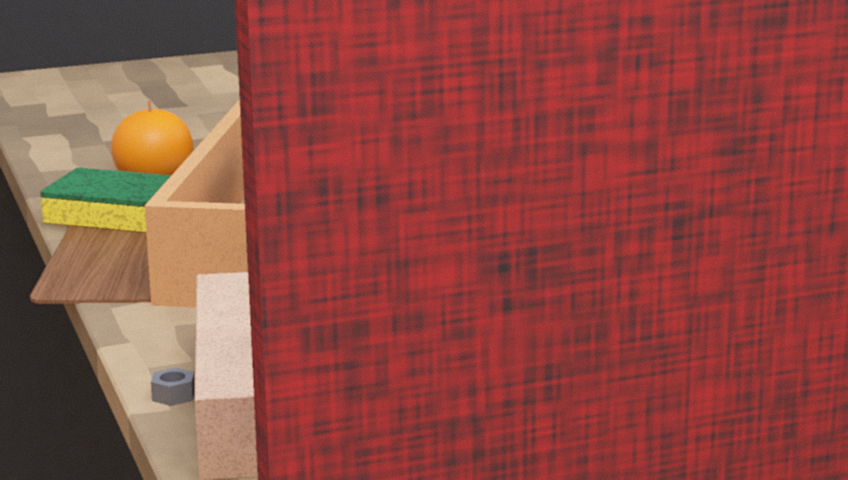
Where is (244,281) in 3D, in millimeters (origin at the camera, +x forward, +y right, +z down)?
(1205, -118, 27)

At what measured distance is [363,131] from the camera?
694 millimetres

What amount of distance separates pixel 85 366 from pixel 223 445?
1.055m

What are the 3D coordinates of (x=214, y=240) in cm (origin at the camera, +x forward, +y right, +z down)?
(128.2, -14.7, 0.0)

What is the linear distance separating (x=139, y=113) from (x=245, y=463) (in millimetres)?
557

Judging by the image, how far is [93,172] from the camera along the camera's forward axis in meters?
1.500

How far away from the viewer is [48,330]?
2.037 m

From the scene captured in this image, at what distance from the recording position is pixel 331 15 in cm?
67.5

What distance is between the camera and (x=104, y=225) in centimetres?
144.9

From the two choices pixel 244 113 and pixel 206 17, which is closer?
pixel 244 113

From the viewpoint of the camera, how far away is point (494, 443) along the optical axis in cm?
75.8

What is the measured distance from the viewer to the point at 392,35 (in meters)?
0.685

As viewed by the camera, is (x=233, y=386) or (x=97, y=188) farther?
(x=97, y=188)

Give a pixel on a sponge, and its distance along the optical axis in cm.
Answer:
[100, 199], 144.2 cm

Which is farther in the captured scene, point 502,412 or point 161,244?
point 161,244

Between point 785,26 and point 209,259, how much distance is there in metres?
0.630

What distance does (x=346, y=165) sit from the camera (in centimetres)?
69.6

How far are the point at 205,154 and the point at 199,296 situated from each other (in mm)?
236
